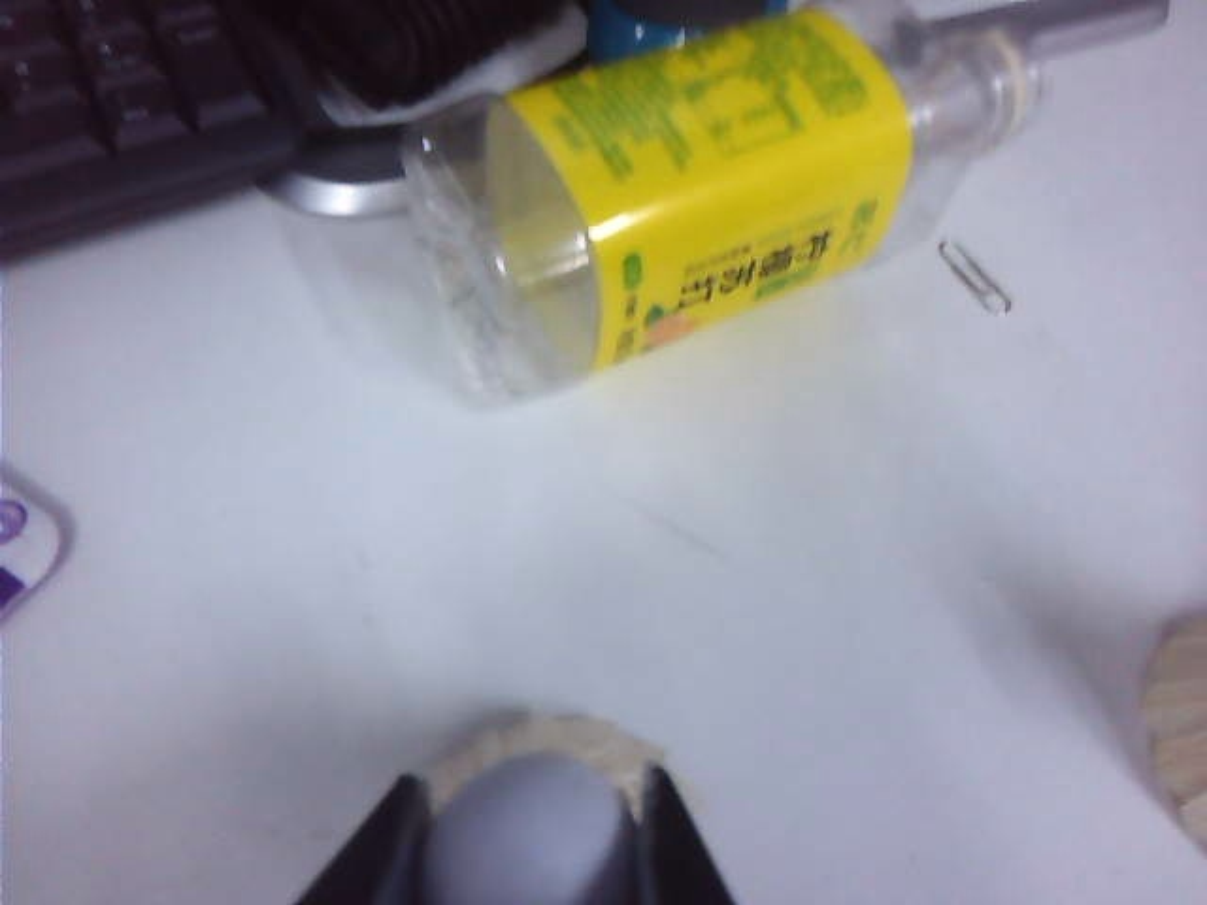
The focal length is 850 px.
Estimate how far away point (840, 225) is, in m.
0.202
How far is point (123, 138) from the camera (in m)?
0.204
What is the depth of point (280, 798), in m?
0.164
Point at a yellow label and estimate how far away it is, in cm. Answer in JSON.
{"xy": [698, 189], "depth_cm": 17.8}
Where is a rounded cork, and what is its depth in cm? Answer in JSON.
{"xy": [525, 838], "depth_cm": 8.9}
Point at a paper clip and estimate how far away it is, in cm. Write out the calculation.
Pixel: (975, 278)
Opposite edges: (939, 242), (1008, 314)
Size in pixels = √((1008 − 939)² + (314 − 242)²) = 100 px
Actual size ≈ 2.9 cm
Depth = focal length × actual size / size in pixels = 850 × 2.9 / 100 = 24.6 cm
